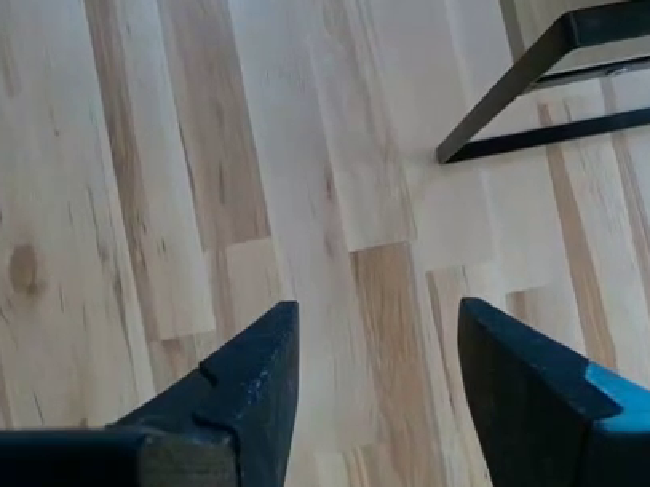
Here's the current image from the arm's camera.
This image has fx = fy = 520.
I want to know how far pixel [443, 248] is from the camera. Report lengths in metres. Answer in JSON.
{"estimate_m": 0.322}
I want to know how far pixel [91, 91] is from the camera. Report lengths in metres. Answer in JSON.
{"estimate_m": 0.321}
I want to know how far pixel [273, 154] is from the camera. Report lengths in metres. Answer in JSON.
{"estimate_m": 0.322}
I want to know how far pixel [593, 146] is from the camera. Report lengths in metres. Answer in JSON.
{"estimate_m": 0.324}
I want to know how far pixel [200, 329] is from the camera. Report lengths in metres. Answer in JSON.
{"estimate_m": 0.319}
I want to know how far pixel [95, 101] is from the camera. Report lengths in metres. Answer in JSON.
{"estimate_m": 0.320}
